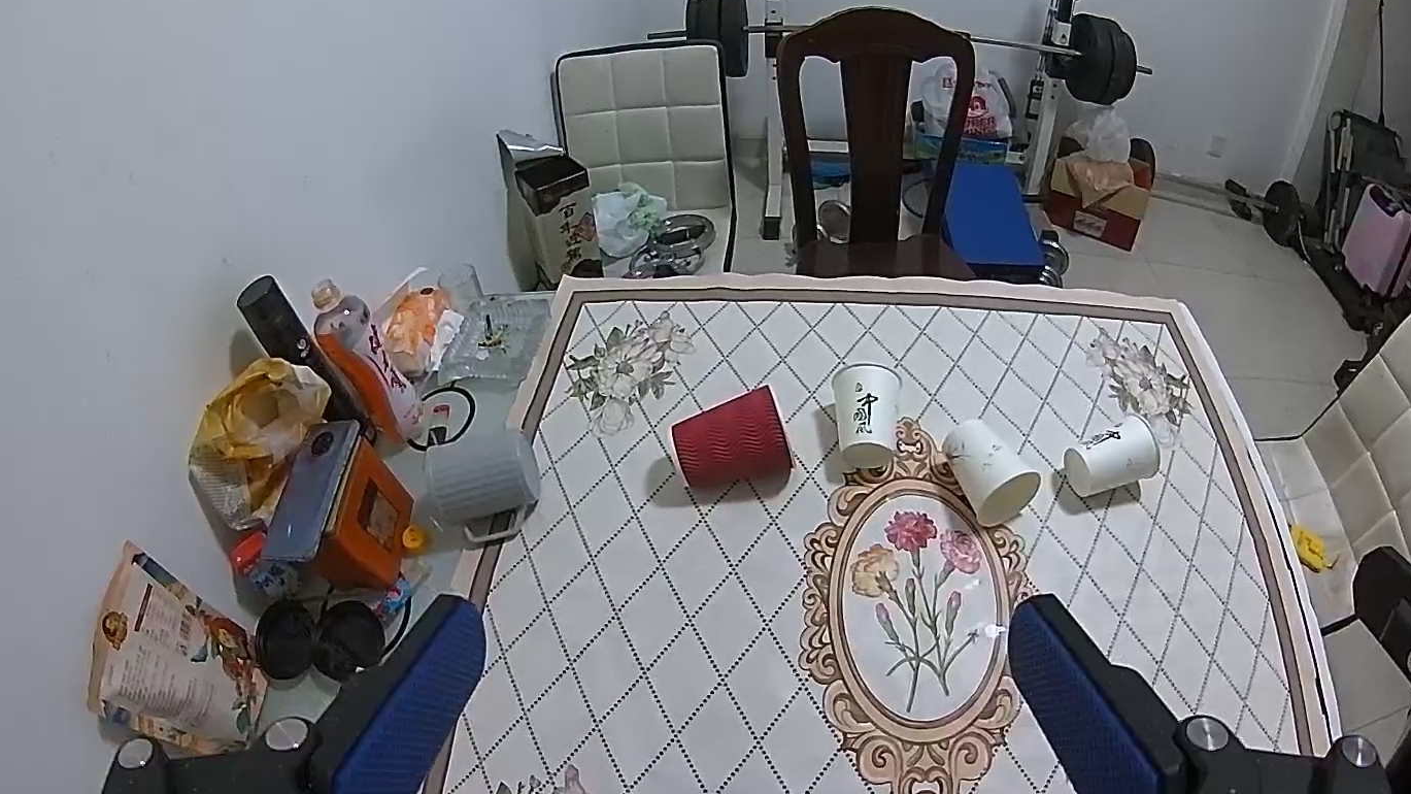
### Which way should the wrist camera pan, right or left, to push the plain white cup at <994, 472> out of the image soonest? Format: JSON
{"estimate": "left"}

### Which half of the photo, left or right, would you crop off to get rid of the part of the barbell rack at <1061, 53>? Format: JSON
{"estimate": "right"}

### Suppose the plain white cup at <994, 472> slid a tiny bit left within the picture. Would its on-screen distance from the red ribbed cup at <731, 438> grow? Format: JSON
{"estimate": "no"}

